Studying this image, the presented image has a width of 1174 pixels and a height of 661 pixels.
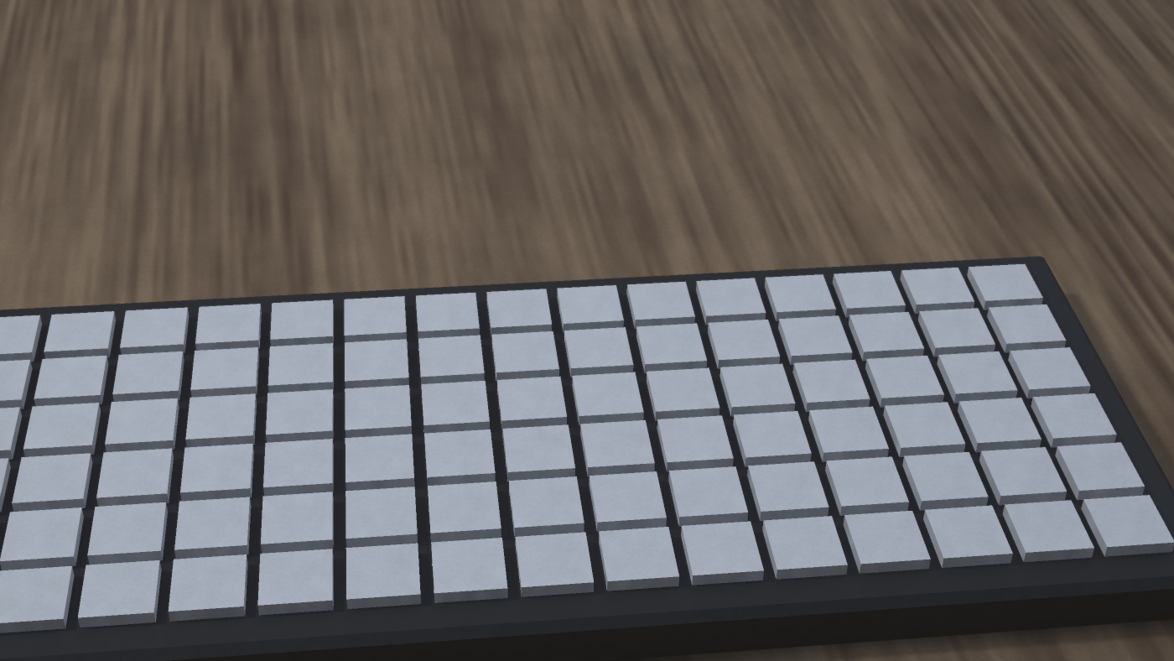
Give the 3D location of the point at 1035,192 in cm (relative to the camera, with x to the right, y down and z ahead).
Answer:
(13.9, -4.3, 55.4)

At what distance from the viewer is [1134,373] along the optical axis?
1.582 feet

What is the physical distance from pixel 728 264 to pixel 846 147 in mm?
79

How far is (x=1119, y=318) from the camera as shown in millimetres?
502

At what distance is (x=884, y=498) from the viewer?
41.5 centimetres

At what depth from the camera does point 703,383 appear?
0.448 metres

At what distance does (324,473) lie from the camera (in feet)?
1.374

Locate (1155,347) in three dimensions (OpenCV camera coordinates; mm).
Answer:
(157, 5, 492)

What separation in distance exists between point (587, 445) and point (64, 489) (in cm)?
12.3

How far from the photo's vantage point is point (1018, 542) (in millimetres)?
406

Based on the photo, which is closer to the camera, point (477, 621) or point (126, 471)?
point (477, 621)

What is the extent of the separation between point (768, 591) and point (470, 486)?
0.243ft

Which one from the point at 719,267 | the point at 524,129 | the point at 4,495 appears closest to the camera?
the point at 4,495

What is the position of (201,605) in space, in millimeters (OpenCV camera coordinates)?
(-83, 59, 384)

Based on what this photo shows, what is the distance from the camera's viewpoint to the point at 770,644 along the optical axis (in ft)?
1.300

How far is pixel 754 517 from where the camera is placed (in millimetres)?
414

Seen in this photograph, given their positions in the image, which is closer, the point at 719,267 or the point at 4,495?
the point at 4,495

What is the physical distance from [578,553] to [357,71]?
26.2cm

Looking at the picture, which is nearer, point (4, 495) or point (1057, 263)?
point (4, 495)

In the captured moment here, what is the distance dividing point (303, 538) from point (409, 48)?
0.265m

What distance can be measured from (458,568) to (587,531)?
3.3 cm

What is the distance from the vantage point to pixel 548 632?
1.267 feet

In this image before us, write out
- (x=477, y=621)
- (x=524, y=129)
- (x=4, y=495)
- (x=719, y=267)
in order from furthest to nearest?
(x=524, y=129)
(x=719, y=267)
(x=4, y=495)
(x=477, y=621)
